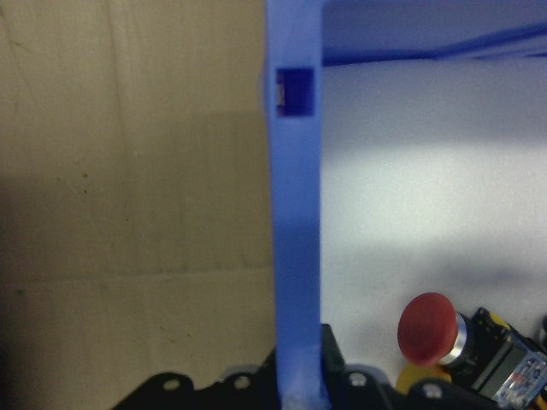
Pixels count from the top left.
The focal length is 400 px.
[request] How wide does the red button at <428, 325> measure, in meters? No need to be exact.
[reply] roughly 0.05 m
